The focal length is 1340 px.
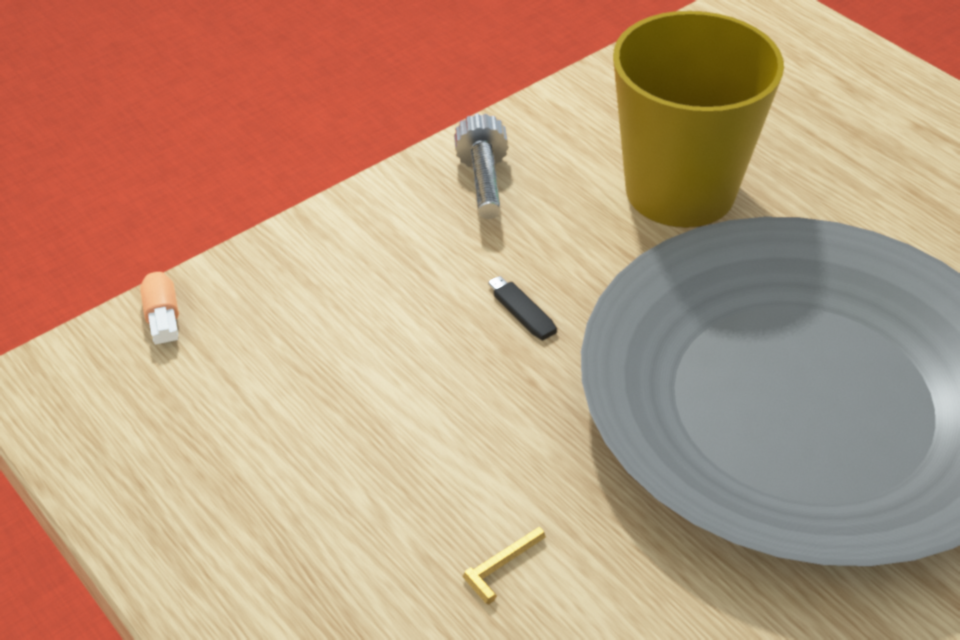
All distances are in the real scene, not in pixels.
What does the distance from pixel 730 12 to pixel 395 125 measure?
117.3cm

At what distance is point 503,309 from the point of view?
65.5cm

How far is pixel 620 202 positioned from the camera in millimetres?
709

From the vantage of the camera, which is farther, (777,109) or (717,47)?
(777,109)

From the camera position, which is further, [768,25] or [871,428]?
[768,25]

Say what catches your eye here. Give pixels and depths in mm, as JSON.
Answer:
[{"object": "hex key", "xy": [498, 562], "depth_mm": 549}, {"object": "plug", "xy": [523, 308], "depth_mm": 648}]

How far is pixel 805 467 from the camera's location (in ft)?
1.911

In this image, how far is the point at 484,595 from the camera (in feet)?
1.766

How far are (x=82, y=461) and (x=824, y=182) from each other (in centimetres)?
40.5

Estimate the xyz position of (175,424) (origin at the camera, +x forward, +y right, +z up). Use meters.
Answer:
(0.606, -0.137, -0.047)

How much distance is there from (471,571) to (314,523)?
7.2cm

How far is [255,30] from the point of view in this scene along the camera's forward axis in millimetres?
2136

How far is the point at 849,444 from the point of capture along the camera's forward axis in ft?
1.939

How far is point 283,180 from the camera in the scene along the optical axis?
1.882 meters

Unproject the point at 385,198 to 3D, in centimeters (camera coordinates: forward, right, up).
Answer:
(71.2, -5.0, 6.4)

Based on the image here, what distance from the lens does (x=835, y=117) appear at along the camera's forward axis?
75.8 cm

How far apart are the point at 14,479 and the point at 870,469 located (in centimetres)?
37.7

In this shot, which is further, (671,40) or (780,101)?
(780,101)
